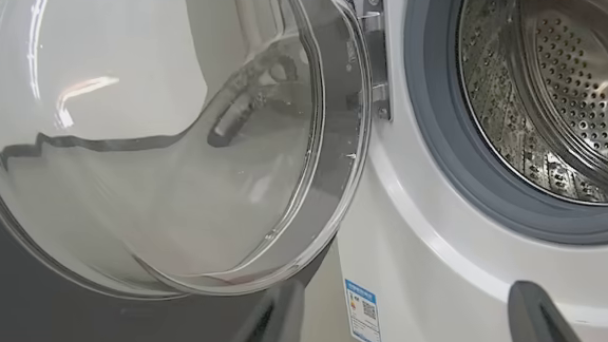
Question: What's the camera's distance to point x=547, y=194 in centimeters?
Answer: 52cm

Question: What's the camera's distance to point x=366, y=145 in centimeters?
Answer: 60cm

Question: What's the camera's distance to point x=548, y=261 in centimeters?
Answer: 49cm

Question: What's the camera's distance to point x=398, y=220 in centimeters?
Answer: 62cm

Question: What's the camera's distance to point x=461, y=184 in centimeters?
Answer: 54cm

Question: What's the camera's distance to point x=537, y=53 in centimeters?
Answer: 72cm

Question: Give the depth of point x=372, y=33 relative to the camera. Measure in centimeters.
Answer: 56cm

Question: From point x=548, y=261, how far is point x=372, y=33 in centimeters?
Answer: 30cm

